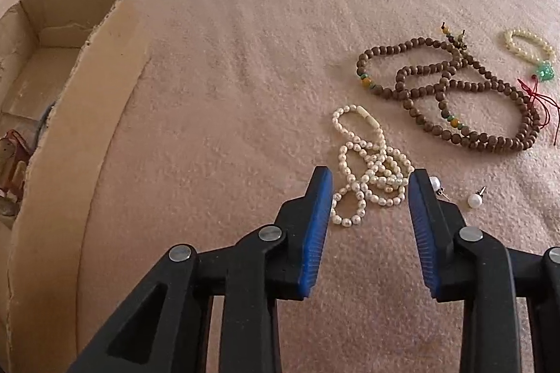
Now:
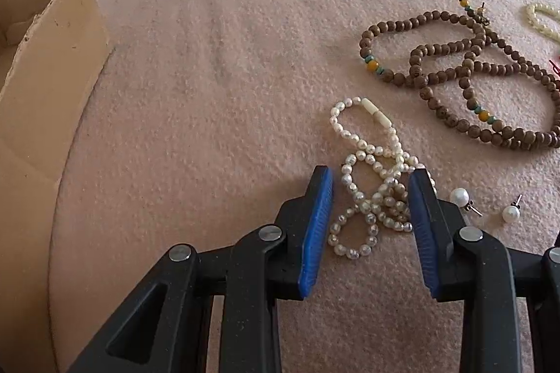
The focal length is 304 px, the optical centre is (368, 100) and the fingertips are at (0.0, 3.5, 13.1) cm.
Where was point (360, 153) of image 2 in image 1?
[353, 144]
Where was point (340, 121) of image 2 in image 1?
[339, 122]
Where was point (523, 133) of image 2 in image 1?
[487, 137]
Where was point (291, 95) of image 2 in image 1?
[302, 102]
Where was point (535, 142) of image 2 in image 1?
[498, 145]
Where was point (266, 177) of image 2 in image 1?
[280, 160]
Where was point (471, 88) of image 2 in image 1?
[445, 101]
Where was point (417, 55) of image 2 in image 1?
[402, 74]
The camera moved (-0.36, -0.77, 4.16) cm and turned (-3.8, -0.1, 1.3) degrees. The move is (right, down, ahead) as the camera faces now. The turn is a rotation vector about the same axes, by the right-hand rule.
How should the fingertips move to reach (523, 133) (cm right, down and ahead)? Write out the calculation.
Match in image 1: (487, 137)
Lens distortion: too large to triangulate
Estimated depth: about 14.3 cm
Right of the camera: about 8.1 cm
Down from the camera: about 1.7 cm
From the fingertips = (right, down, depth) - fingertips = (8.1, 1.7, 14.3) - (0.0, 3.5, 13.1) = (8.1, -1.8, 1.2) cm
Between the fingers? no
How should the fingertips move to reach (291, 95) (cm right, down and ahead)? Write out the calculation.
Match in image 1: (302, 102)
Lens distortion: small
With the camera's turn undone = (302, 102) rotated by (3.8, 0.1, -1.3) degrees = (302, 83)
Shift in y = 83 - 95 = -12 px
Pixels from centre = 83 - 100 = -17 px
Depth = (focal length * move down - pixels from centre * move ahead) / shift = (304 * (-0.77) - (-17) * 4.16) / (-12) = (-234.08 - (-70.72)) / (-12) = -163.36 / (-12) = 13.6 cm
Right of the camera = (x - centre x) * depth / focal length = (291 - 368) * 13.6 / 304 = -3.4 cm
Down from the camera = (y - centre y) * depth / focal length = (95 - 100) * 13.6 / 304 = -0.2 cm
From the fingertips = (right, down, depth) - fingertips = (-3.4, -0.2, 13.6) - (0.0, 3.5, 13.1) = (-3.4, -3.7, 0.5) cm
Between the fingers? no
